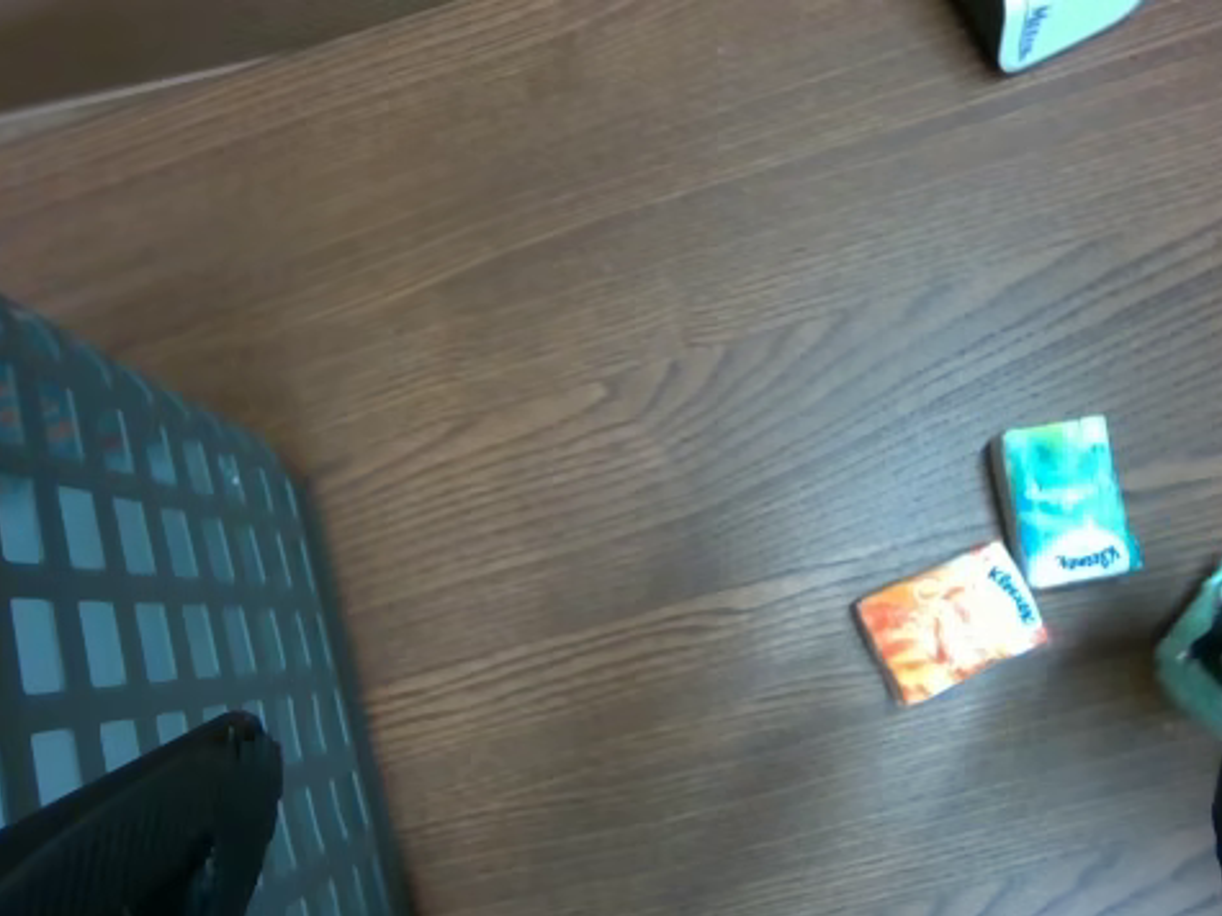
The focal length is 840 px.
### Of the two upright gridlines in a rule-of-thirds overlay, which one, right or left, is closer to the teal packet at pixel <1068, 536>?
right

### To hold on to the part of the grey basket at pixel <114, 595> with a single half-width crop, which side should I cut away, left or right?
right

